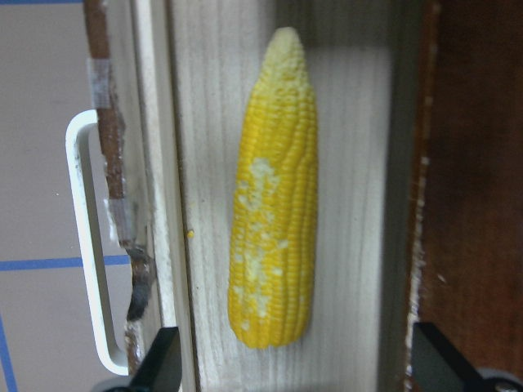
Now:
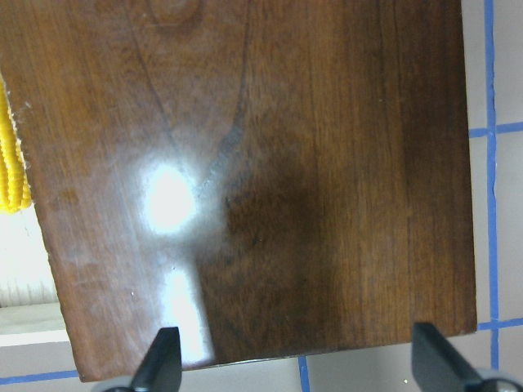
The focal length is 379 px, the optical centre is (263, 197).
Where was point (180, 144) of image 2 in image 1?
out of view
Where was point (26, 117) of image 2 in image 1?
[434, 291]
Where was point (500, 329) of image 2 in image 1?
out of view
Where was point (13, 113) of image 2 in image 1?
[419, 287]
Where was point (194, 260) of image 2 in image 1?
out of view
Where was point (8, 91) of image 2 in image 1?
[420, 261]
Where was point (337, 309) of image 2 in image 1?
out of view
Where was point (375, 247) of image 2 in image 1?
out of view
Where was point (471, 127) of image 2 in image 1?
out of view
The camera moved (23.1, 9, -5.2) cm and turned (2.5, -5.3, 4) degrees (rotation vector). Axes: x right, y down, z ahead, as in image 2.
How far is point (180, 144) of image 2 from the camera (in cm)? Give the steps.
In image 1: out of view, so can't triangulate
Estimated depth ~ 21.7 cm
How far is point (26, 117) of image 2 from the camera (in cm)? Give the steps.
In image 1: (434, 291)
Lens distortion: small
Without the rotation = (434, 291) rotated by (-2.5, 5.3, -4) degrees = (488, 300)
Shift in x = 488 - 26 = 462 px
Pixels from centre = 488 - 263 = 225 px
Depth = (focal length * move right - pixels from centre * move ahead) / shift = (379 * 23.1 - 225 * (-5.2)) / 462 = (8754.9 - (-1170)) / 462 = 9924.9 / 462 = 21.5 cm
